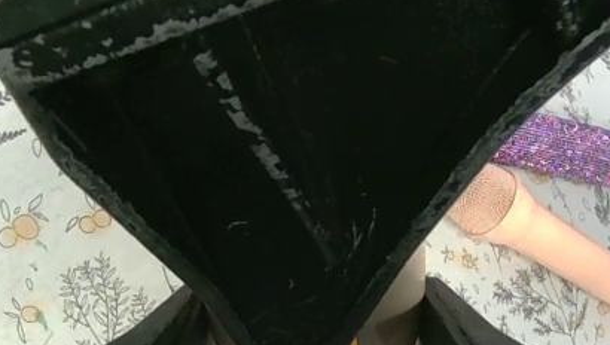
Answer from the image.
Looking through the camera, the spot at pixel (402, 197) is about 3.7 inches away.
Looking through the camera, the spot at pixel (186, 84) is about 3.3 inches away.
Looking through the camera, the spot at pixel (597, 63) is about 20.4 inches away.
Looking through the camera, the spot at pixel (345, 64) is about 3.2 inches away.
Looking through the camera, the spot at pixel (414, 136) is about 3.5 inches away.
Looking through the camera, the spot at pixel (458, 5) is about 3.0 inches away.
